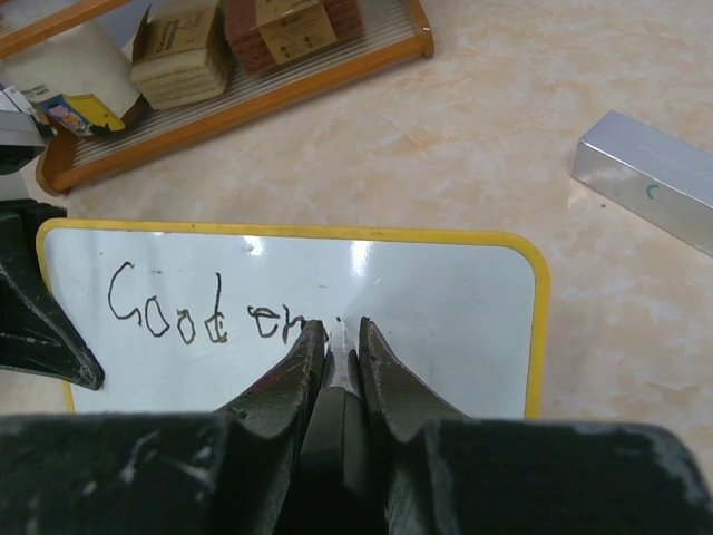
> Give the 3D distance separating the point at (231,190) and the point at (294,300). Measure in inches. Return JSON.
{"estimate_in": 11}
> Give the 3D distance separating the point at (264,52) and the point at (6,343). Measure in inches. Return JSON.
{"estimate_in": 15}
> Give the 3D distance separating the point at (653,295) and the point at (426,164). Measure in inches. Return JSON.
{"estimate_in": 8}
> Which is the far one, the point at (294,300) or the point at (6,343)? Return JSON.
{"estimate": "point at (6,343)"}
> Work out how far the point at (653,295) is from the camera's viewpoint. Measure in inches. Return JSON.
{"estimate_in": 12}
